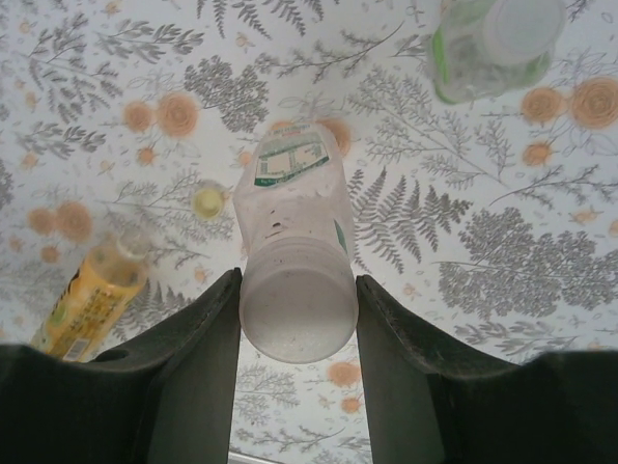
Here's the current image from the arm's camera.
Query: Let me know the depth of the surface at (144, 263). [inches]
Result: around 17 in
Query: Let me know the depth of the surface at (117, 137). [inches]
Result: around 16 in
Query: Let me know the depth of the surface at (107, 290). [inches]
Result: around 15 in
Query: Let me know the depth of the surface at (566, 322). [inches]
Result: around 15 in
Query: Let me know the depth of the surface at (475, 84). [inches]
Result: around 9 in
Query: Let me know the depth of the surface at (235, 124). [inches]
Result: around 15 in
